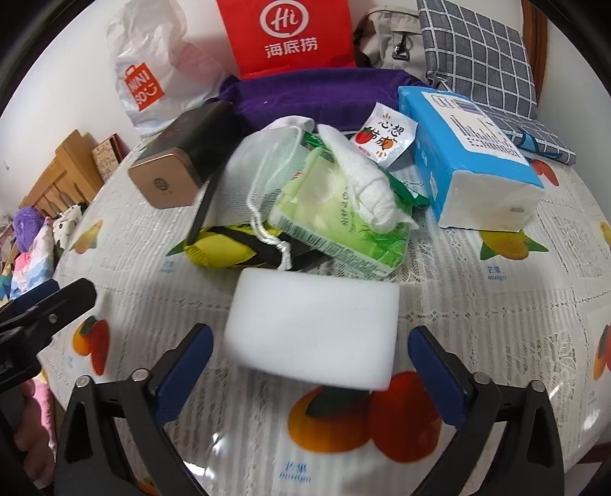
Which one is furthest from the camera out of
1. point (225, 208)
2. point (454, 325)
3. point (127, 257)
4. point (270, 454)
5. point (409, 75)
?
point (409, 75)

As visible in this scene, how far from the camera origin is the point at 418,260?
0.142 m

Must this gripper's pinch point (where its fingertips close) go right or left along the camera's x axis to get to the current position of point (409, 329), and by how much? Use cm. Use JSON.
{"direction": "right", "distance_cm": 5.5}

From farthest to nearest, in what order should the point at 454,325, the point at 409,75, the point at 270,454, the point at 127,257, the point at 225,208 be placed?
1. the point at 409,75
2. the point at 127,257
3. the point at 225,208
4. the point at 454,325
5. the point at 270,454

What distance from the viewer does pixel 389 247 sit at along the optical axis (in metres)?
0.123

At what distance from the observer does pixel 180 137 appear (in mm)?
174

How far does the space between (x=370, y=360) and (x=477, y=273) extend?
0.100 m

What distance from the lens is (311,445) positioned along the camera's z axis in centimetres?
9.5

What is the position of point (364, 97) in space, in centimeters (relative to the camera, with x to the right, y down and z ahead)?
(8.3, -24.7, 29.1)

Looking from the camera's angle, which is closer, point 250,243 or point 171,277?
point 250,243

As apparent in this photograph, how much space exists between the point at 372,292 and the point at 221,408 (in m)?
0.108

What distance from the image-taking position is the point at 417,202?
167mm

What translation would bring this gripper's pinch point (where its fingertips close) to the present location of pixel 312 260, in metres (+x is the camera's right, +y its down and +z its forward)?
(0.000, -0.036, 0.023)

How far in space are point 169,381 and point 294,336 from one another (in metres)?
0.057

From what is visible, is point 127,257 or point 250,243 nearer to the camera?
point 250,243

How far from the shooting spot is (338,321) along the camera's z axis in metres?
0.102

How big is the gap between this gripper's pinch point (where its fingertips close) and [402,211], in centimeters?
8.4

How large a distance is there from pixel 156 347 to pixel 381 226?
16.8 centimetres

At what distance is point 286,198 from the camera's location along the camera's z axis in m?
0.116

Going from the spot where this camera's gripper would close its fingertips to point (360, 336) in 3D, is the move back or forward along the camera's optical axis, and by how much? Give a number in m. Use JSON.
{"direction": "back", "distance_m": 0.031}

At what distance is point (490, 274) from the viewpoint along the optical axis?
127 mm

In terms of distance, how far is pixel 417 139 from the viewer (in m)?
0.171

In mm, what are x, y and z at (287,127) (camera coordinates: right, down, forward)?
(-17, -97, 153)

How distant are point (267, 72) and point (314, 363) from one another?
0.486 metres

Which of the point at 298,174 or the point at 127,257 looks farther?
the point at 127,257

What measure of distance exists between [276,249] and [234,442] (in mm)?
115

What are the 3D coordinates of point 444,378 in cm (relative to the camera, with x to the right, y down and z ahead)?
(5.0, 4.4, 6.9)
